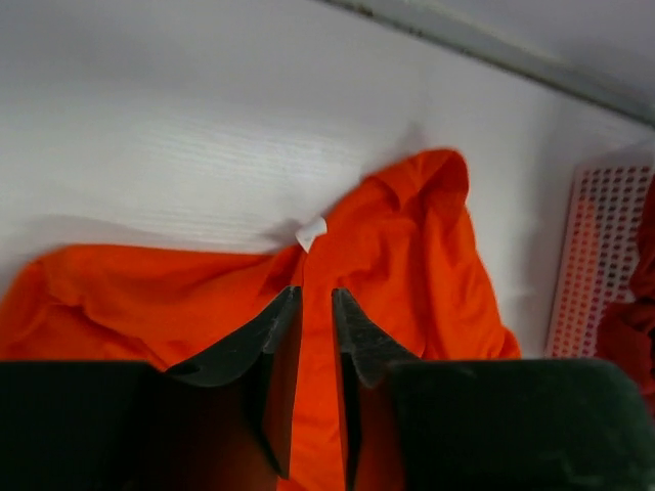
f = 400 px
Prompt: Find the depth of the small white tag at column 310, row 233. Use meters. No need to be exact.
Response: 0.30 m

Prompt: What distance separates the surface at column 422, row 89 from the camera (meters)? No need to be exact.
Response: 0.36 m

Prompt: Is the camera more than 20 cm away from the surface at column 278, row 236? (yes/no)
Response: Yes

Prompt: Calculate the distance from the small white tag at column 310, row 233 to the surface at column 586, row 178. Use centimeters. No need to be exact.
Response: 37 cm

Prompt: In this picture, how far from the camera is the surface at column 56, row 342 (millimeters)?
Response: 238 mm

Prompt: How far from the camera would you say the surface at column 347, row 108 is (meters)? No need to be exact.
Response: 0.33 m

